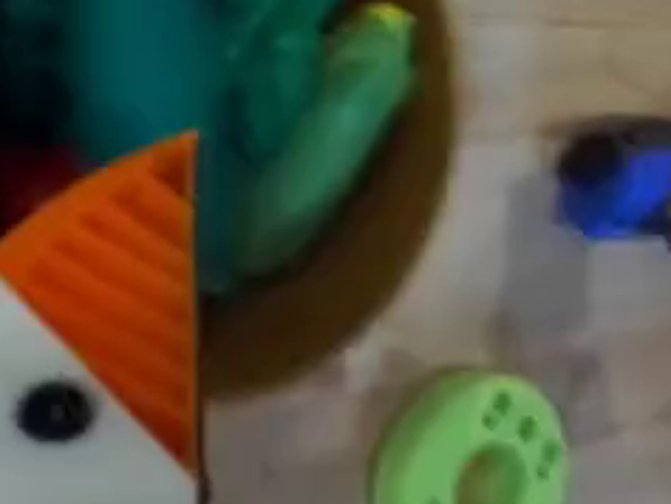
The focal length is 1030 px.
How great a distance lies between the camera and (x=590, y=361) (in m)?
0.473

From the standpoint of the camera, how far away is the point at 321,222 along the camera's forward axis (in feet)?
0.948

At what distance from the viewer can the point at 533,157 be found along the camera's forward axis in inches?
17.62

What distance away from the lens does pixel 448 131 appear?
289mm

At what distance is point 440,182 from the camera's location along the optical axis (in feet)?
0.954

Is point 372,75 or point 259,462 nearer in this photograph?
point 372,75

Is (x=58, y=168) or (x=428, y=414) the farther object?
(x=428, y=414)

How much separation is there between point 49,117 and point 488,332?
0.229 m

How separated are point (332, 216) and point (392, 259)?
0.083 feet

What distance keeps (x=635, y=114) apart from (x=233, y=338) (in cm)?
27.5

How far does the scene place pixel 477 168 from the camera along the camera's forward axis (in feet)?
1.403

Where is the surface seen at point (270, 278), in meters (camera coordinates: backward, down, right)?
(-0.296, 0.008, -0.019)

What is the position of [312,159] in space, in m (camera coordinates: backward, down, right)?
(-0.274, -0.024, -0.006)

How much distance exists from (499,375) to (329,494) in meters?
0.083

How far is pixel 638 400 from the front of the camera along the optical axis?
0.494 m

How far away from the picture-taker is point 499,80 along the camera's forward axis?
0.433 metres

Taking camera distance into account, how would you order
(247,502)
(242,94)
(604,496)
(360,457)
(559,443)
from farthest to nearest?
(604,496), (559,443), (360,457), (247,502), (242,94)

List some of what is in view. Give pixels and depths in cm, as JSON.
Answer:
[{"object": "dark-green vegetable", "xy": [137, 26], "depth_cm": 24.7}]
